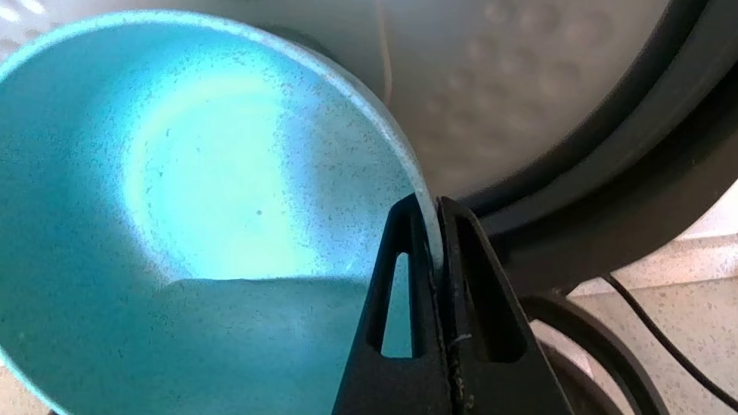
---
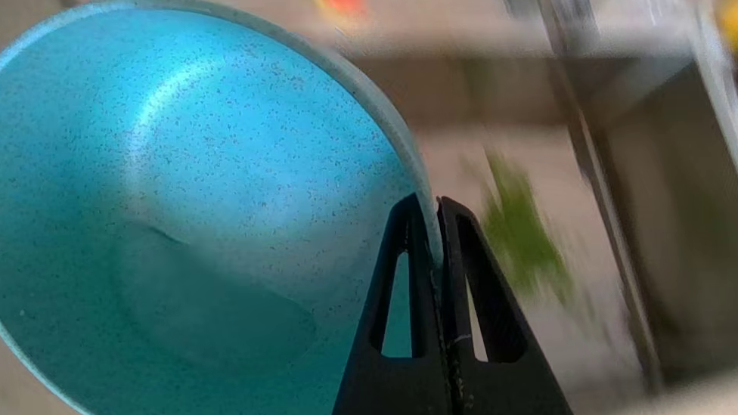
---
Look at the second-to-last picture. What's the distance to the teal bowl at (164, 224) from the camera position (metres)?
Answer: I'd say 0.158 m.
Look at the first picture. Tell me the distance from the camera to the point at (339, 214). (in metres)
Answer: Roughly 0.156 m.
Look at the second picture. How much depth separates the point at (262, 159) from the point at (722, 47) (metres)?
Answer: Around 0.432 m deeper.
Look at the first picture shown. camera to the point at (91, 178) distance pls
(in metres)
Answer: About 0.140 m from the camera.
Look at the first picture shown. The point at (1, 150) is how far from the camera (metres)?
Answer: Estimated at 0.114 m.
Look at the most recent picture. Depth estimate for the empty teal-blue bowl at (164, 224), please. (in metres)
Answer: It's 0.160 m away.
